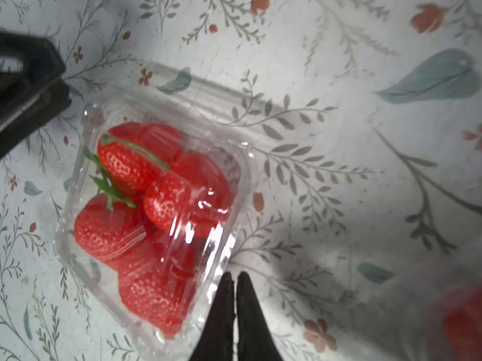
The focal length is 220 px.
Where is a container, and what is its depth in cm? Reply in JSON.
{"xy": [157, 186], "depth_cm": 10.9}
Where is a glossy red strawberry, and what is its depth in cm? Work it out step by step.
Location: (108, 232)
Edge pixels: (87, 252), (128, 206)
Size in pixels = √((128 - 87)² + (252 - 206)²) = 62 px
Real size ≈ 3.1 cm
Depth = focal length · real size / size in pixels = 220 · 3.1 / 62 = 11.0 cm
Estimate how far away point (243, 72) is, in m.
0.126
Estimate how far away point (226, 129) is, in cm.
12.9
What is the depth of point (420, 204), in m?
0.091
